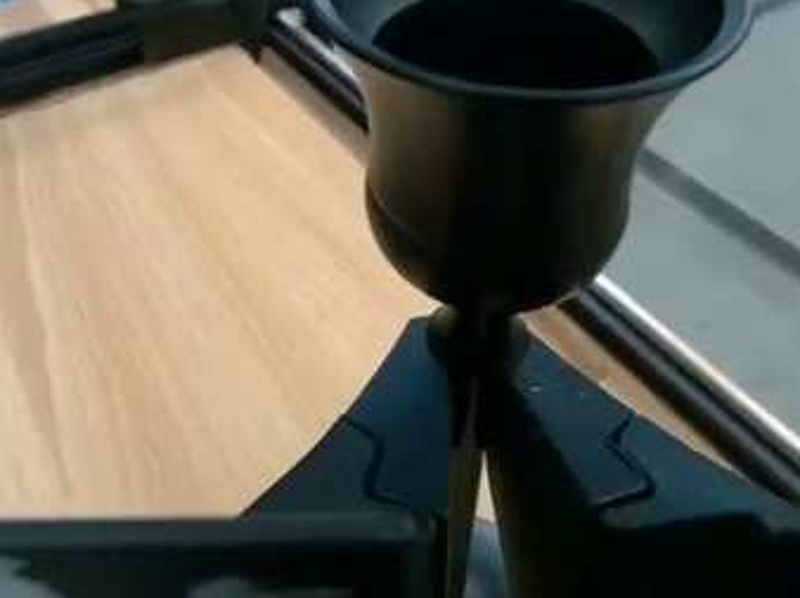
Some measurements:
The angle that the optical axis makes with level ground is 48°.
